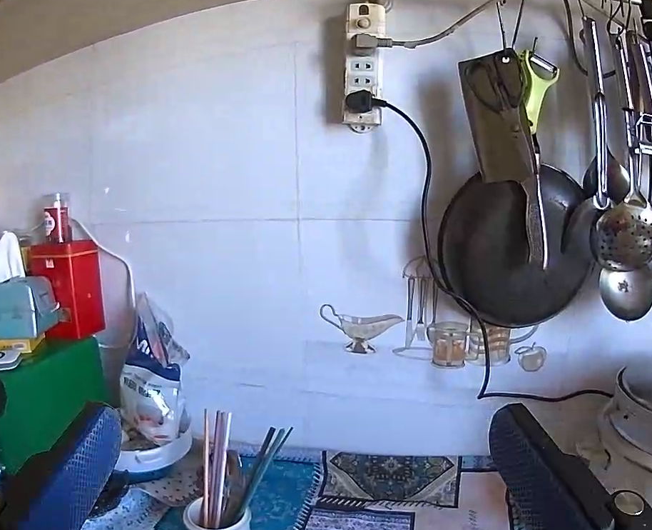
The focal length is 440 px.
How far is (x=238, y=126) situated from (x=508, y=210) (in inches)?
17.35

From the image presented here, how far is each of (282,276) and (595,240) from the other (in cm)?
48.4

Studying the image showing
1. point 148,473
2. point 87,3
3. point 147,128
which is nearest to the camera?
point 87,3

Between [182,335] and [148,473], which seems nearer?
[148,473]

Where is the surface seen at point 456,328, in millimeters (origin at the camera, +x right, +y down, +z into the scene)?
(205, 97, 662)

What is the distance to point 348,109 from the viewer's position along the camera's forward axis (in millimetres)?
617

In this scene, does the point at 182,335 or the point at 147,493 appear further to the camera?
the point at 182,335

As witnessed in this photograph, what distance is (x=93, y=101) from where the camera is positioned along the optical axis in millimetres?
759

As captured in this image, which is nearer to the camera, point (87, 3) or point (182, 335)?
point (87, 3)

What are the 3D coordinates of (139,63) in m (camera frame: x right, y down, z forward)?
(-0.348, -0.386, 0.721)

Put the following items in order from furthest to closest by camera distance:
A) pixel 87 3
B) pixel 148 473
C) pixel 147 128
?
1. pixel 147 128
2. pixel 148 473
3. pixel 87 3

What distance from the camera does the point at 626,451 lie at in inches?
16.98

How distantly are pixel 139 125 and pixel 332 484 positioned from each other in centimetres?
75.0

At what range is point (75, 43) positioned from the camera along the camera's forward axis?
0.71m

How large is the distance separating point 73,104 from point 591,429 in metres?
1.18

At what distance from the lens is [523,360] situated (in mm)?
641

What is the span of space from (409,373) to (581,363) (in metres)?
0.29

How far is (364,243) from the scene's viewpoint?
0.68 meters

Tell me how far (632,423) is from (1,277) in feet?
3.39

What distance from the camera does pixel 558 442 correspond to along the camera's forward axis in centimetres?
64.0

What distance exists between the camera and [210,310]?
760mm

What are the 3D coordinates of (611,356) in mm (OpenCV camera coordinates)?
(471, 142, 601)

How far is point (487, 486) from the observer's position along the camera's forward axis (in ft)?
2.16
